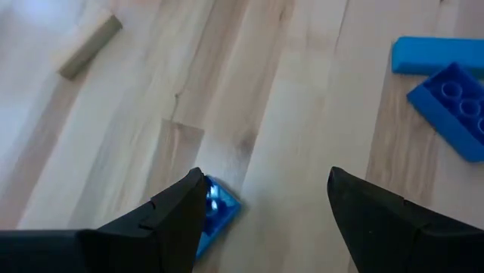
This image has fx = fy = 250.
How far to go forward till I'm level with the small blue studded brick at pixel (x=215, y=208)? Moving straight along its axis, the tool tip reaches the level of the small blue studded brick at pixel (x=215, y=208) after 5 cm.
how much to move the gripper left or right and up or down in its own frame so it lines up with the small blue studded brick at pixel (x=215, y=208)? To line the gripper up with the small blue studded brick at pixel (x=215, y=208) in its own frame, it should move 3 cm to the left and 5 cm down.
